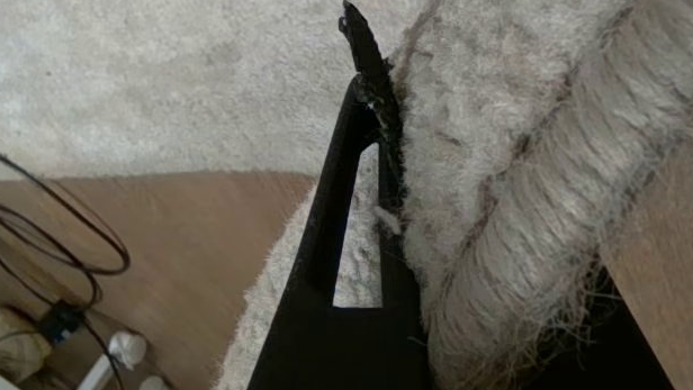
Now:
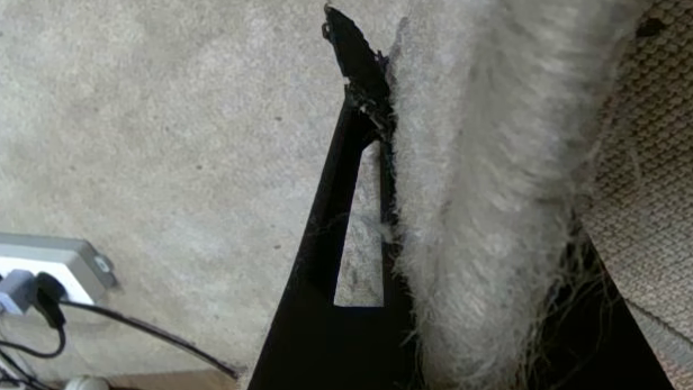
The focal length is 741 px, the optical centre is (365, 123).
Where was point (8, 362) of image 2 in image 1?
out of view
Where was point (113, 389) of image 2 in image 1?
out of view
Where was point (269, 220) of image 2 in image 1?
[37, 49]
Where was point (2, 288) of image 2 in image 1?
out of view
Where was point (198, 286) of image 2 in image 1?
out of view
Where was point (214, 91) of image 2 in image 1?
out of view
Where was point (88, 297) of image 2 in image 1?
out of view
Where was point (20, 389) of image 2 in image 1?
out of view
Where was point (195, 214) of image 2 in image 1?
out of view
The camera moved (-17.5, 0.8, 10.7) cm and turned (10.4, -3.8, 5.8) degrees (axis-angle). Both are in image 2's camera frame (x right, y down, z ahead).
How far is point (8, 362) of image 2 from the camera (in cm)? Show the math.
Match in image 1: out of view, so can't triangulate
Estimated depth ≈ 103.6 cm
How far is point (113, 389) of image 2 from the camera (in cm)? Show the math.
Match in image 1: out of view, so can't triangulate
Estimated depth ≈ 96.5 cm
